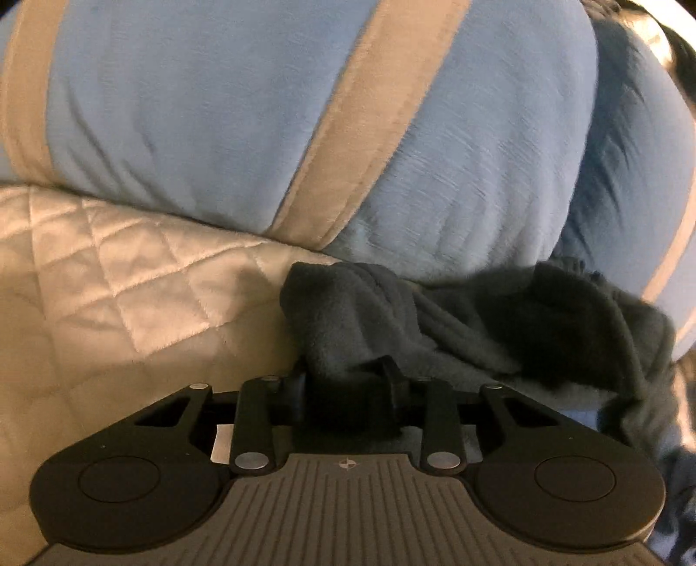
Q1. In this image, is pixel (322, 340) over 6 cm away from the camera? Answer in JSON.
A1. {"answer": true}

Q2. Please tell me the depth of pixel (170, 379) as seen from the camera. Use cm. Answer in JSON.
A2. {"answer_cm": 12.2}

Q3. distance camera pixel (326, 365)
Use cm. Answer in JSON.
A3. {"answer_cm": 12.0}

Q4. When you look at this picture and think about how far things are from the camera, which would you say is nearer, pixel (223, 288) or pixel (202, 353)? Answer in JSON.
A4. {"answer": "pixel (202, 353)"}

Q5. Give the depth of pixel (167, 55) relative to the camera. Use cm. Answer in JSON.
A5. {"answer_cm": 11.3}

